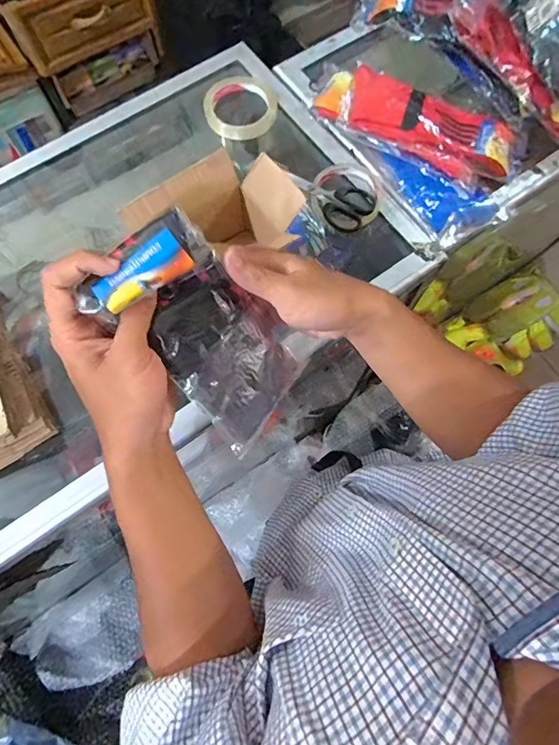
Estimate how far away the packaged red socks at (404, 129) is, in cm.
59.0
